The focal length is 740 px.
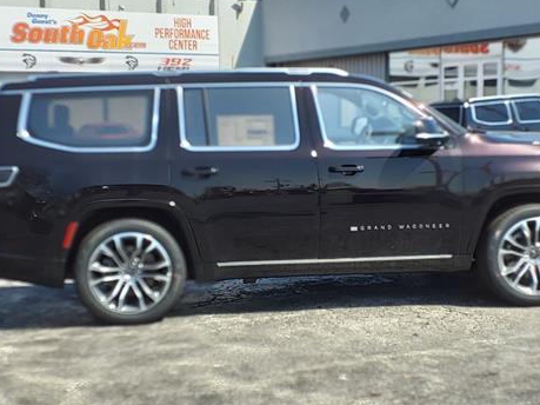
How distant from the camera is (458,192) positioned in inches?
218

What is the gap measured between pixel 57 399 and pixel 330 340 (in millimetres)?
1792

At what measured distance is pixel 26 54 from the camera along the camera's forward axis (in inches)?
1223

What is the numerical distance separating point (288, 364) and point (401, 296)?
6.24 ft

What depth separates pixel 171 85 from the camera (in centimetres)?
562

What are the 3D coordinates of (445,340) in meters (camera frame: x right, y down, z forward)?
(1.16, 0.91, 4.87)

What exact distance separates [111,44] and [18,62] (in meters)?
3.94

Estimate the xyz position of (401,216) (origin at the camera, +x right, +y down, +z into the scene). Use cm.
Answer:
(99, 10, 554)

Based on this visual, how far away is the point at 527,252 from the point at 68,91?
3679 mm

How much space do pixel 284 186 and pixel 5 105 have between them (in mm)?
2146

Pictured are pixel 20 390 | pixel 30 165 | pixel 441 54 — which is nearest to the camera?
pixel 20 390

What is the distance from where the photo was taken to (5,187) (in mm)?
5408

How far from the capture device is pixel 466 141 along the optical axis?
564 cm

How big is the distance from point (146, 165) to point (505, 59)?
2006cm

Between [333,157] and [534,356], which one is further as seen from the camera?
[333,157]

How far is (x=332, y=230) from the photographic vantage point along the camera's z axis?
5.51 m

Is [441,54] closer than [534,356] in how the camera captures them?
No

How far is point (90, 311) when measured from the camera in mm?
5545

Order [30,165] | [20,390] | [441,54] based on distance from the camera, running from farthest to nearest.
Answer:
[441,54] → [30,165] → [20,390]

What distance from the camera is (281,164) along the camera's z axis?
548cm

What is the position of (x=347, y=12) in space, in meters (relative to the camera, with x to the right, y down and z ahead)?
(2.98, -7.30, 28.40)

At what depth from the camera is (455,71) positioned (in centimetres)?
2517
